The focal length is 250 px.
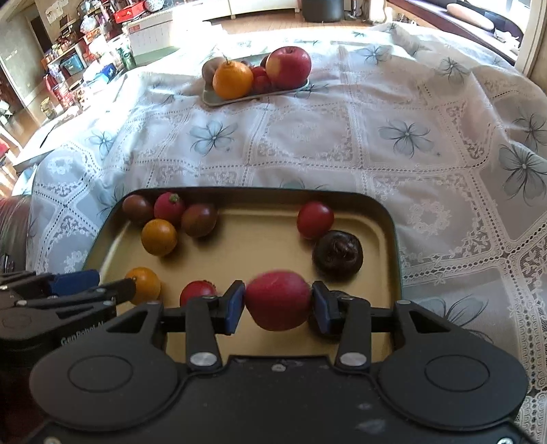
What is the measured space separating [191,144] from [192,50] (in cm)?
58.3

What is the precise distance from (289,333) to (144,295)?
136mm

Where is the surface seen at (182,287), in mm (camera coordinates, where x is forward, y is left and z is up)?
(234, 97, -62)

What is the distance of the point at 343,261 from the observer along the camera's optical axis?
0.207 metres

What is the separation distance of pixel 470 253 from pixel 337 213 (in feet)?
0.449

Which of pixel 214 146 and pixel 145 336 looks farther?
pixel 214 146

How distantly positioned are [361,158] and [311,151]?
6.1 cm

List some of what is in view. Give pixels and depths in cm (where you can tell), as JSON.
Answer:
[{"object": "warm wooden floor", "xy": [259, 25], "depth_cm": 183.9}, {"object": "gold tray", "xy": [269, 225], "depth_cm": 25.8}, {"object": "white lace tablecloth", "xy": [342, 143]}, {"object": "red fruit", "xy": [279, 301], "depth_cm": 11.6}]

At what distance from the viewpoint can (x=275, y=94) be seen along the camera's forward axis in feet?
1.267

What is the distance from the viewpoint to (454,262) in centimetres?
18.4

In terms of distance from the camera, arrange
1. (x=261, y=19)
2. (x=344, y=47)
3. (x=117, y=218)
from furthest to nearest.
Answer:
(x=261, y=19), (x=344, y=47), (x=117, y=218)

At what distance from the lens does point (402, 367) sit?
1.95 inches

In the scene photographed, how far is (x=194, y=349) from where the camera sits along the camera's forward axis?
0.060 metres

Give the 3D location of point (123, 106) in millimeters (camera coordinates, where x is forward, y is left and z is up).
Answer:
(517, 405, 308)

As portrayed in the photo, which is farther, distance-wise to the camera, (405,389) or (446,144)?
(446,144)

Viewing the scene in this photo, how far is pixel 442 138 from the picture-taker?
27.3 cm

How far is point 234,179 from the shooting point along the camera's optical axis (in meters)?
0.291

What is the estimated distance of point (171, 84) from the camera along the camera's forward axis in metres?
0.490
